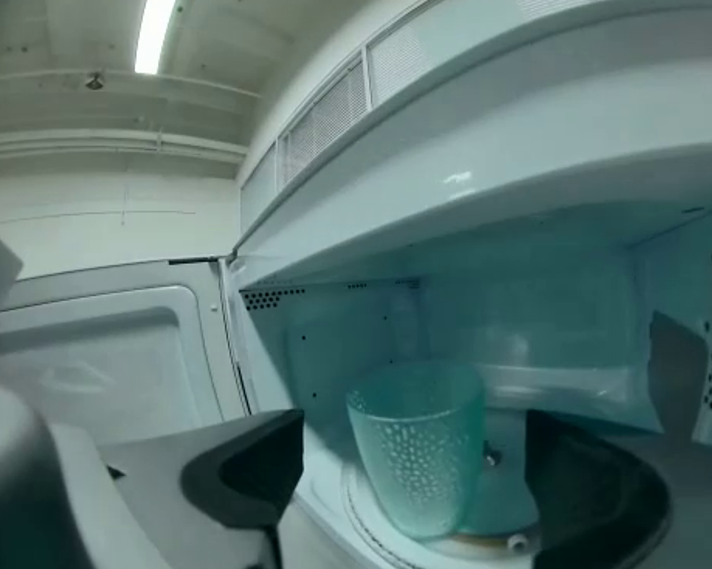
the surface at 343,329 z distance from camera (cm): 26.4
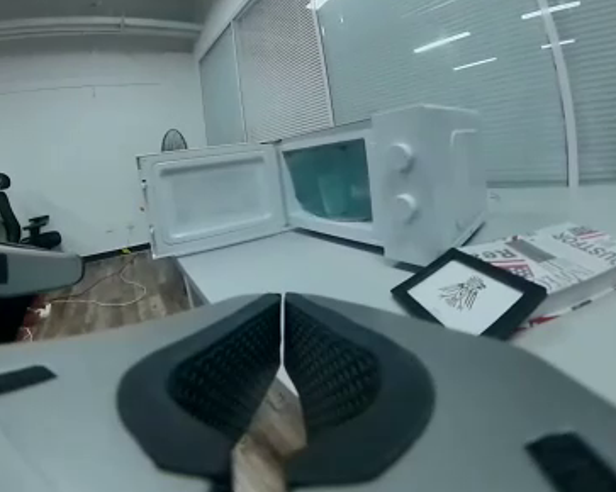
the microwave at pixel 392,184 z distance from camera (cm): 38.1
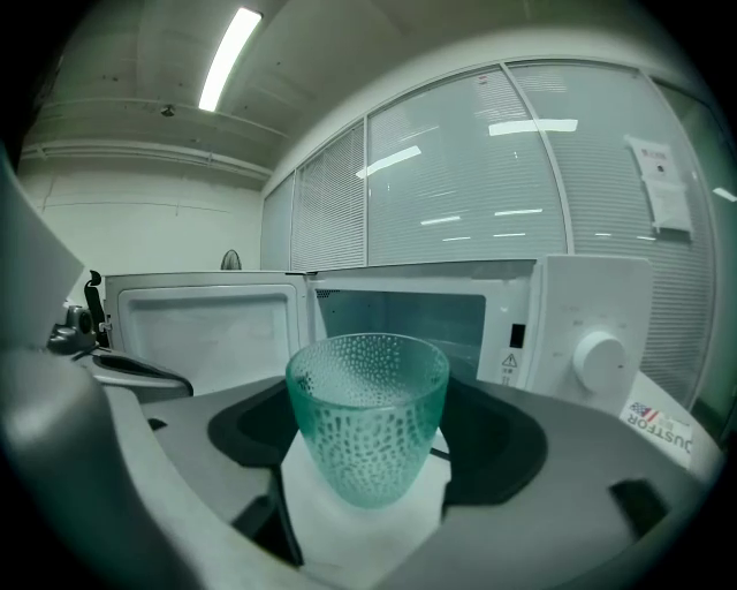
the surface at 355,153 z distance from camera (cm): 114.8
